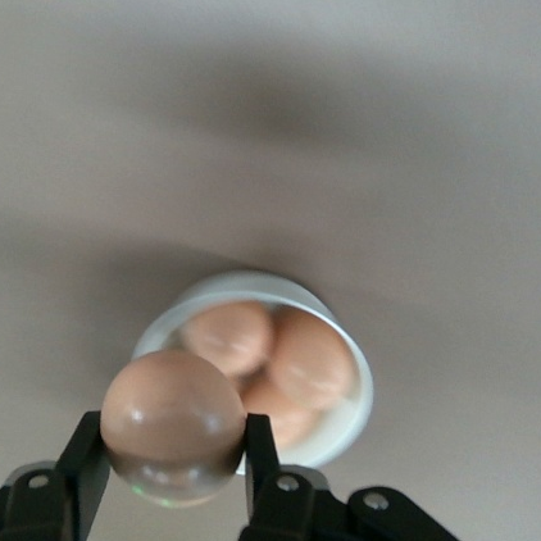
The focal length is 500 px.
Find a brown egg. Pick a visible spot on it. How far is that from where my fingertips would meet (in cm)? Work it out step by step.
Where the fingertips would meet: at (179, 441), depth: about 16.4 cm
Brown egg: at (173, 416), depth: about 13.4 cm
Ahead = object depth - fingertip depth = 13.4 - 16.4 = -3.0 cm
Right of the fingertips: about 0.0 cm
Down from the fingertips: about -1.8 cm
Straight-line distance = sqrt(ahead^2 + right^2 + down^2) = sqrt((-3.0)^2 + 0.0^2 + (-1.8)^2) = 3.5 cm
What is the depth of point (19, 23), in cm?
23.2
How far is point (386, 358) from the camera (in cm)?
29.3
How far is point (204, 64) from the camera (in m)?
0.23
